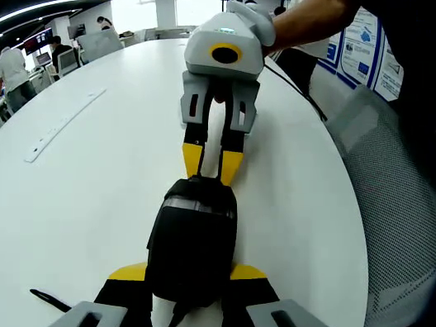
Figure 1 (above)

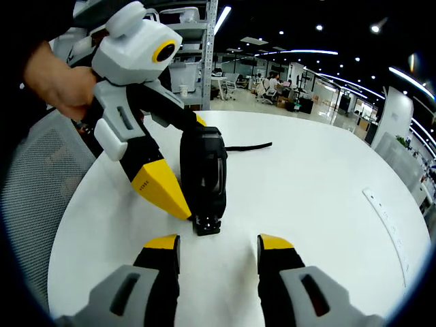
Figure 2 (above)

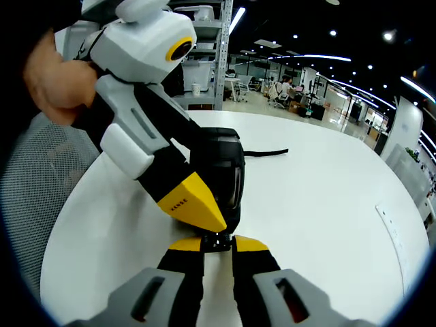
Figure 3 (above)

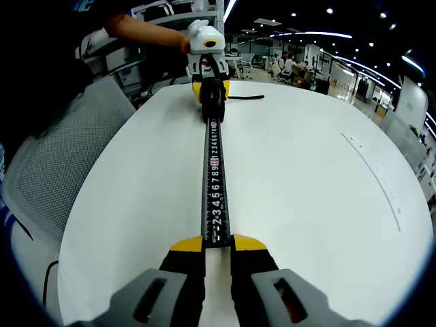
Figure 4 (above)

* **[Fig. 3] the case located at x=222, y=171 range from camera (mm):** 98
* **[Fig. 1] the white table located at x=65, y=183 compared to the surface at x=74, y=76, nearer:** white table located at x=65, y=183
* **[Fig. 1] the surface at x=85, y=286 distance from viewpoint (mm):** 97
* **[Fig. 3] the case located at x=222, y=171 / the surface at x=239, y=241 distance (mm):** 51
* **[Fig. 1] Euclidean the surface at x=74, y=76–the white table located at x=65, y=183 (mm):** 809
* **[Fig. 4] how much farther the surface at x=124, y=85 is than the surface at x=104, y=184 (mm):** 909
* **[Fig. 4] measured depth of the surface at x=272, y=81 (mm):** 3619
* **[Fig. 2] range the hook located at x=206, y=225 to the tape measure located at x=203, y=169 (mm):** 57
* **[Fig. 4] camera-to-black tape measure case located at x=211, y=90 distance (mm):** 234
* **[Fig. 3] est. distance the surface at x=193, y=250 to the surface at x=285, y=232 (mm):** 105
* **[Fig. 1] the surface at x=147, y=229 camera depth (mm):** 152
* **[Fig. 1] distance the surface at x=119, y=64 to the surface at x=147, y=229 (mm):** 800
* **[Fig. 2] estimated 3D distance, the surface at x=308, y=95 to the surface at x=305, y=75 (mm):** 1391
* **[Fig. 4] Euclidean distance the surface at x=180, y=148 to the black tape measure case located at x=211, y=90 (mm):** 120
